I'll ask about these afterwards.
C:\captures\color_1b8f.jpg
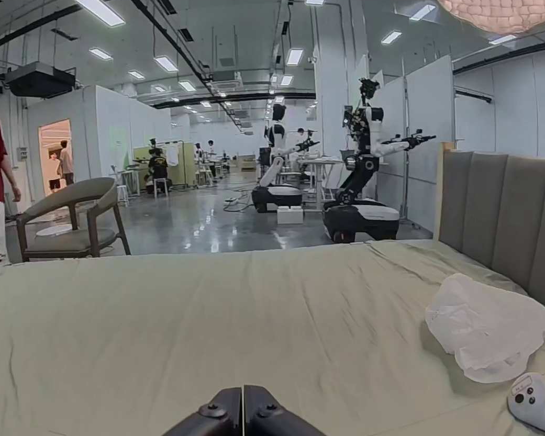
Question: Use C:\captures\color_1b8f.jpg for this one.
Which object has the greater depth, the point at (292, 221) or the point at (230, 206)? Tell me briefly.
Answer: The more distant is the point at (230, 206).

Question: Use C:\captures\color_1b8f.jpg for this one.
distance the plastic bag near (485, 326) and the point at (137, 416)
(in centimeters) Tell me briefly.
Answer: That's roughly 56 centimeters.

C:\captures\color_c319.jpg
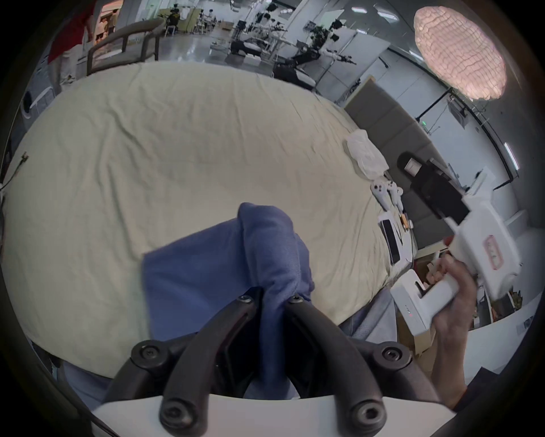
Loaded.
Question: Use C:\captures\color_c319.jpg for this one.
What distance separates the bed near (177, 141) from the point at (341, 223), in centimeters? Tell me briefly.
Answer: About 43 centimeters apart.

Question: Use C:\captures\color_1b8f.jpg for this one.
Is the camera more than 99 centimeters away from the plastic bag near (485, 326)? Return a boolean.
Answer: False

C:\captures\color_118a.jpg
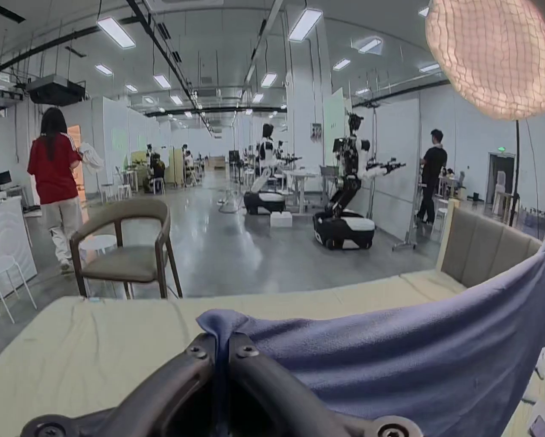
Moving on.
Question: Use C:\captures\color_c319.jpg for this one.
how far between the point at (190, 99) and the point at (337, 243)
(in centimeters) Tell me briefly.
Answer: Straight line: 57 centimeters.

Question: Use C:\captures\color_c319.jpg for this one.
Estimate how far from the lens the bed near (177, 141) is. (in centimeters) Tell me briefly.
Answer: Depth: 28 centimeters.

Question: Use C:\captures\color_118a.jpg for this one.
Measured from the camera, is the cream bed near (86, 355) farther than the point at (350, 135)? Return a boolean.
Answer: False

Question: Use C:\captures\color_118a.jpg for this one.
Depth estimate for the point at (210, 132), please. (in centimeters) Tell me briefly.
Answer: Close to 698 centimeters.

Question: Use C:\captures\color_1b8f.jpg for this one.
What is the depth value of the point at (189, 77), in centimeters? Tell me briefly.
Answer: The camera is 740 centimeters from the point at (189, 77).

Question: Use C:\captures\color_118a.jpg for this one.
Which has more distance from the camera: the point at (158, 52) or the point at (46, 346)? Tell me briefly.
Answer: The point at (158, 52), by depth.

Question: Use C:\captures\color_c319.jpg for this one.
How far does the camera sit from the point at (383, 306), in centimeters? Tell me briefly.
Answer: 33 centimeters or so.

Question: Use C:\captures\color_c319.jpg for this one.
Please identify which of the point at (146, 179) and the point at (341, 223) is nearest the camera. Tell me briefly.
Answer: The point at (146, 179) is the nearer one.

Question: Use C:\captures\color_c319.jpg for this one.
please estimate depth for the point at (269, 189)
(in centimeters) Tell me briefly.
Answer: Close to 33 centimeters.

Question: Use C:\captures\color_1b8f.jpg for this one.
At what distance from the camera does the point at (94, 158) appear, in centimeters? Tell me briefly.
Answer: It's roughly 612 centimeters from the lens.

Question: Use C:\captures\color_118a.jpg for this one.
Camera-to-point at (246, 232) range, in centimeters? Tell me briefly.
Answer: The depth is 331 centimeters.

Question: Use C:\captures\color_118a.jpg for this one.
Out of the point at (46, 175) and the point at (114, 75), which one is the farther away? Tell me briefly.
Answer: I'd go with the point at (114, 75).

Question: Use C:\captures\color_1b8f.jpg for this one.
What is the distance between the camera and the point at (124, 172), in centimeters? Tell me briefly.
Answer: Roughly 652 centimeters from the viewpoint.

